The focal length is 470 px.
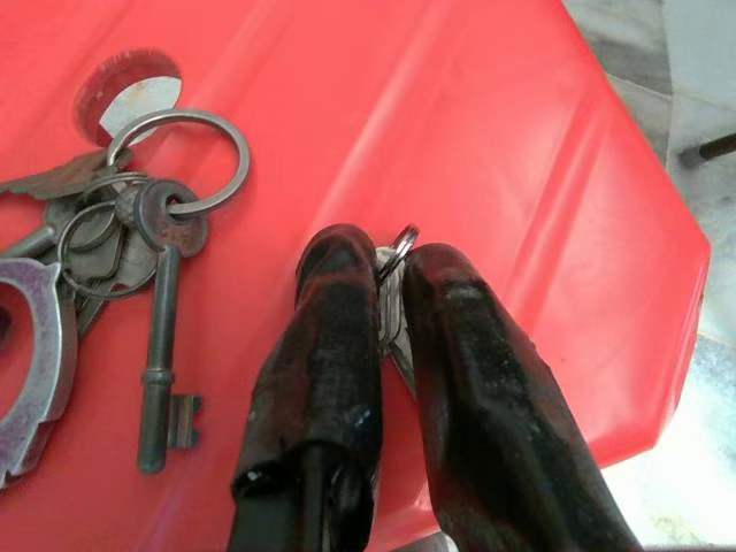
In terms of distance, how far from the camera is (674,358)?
0.110 meters

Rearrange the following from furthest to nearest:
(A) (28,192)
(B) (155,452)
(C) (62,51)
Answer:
(C) (62,51) > (A) (28,192) > (B) (155,452)

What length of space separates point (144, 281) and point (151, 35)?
0.072m

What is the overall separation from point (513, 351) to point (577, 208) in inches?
3.03

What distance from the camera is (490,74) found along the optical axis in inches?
5.32

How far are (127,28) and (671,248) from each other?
6.28 inches

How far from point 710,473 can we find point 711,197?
339 millimetres

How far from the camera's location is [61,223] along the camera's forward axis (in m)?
0.104

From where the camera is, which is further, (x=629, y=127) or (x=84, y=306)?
(x=629, y=127)

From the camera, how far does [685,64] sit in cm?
66.0

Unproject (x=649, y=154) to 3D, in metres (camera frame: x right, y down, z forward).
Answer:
(0.083, -0.032, 0.134)

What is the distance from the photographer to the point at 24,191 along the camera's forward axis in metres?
0.109

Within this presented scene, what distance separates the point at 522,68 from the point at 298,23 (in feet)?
0.217

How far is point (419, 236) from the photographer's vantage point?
11.7cm

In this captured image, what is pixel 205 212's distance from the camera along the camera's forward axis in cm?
11.3

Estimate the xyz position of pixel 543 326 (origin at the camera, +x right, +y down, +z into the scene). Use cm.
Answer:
(4.3, 1.5, 11.0)

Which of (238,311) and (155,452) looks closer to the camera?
(155,452)

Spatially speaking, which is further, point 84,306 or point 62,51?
point 62,51

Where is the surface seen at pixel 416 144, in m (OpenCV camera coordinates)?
(0.014, -0.033, 0.126)

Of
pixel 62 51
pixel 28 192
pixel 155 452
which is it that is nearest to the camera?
pixel 155 452

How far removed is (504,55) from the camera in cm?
13.7

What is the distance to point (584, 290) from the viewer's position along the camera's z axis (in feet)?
0.376

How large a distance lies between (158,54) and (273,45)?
31mm
